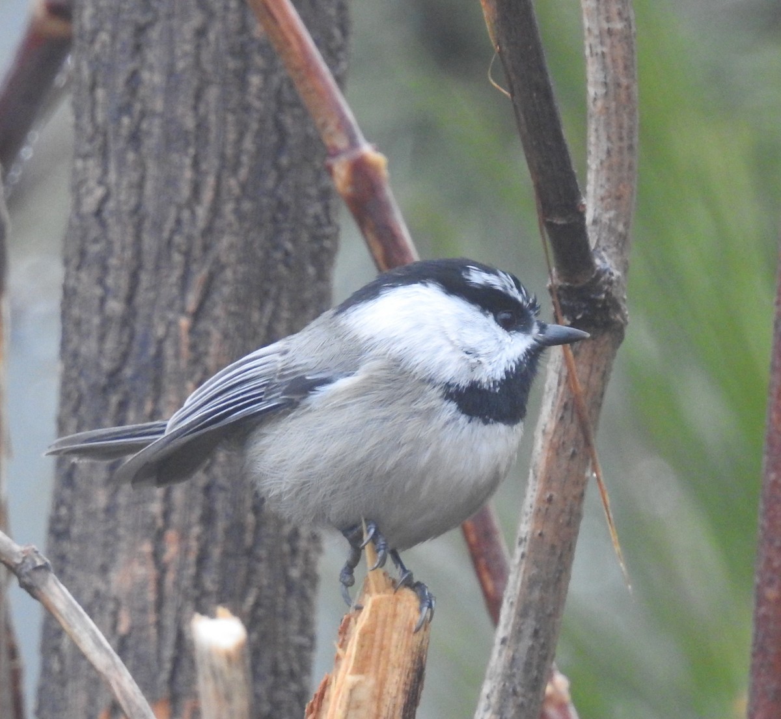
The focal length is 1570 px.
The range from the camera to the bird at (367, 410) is 32.5cm.
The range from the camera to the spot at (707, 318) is 35.4cm.
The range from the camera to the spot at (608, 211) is 28.9cm.
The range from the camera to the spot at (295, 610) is 39.0cm.
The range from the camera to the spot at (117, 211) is 38.2cm.
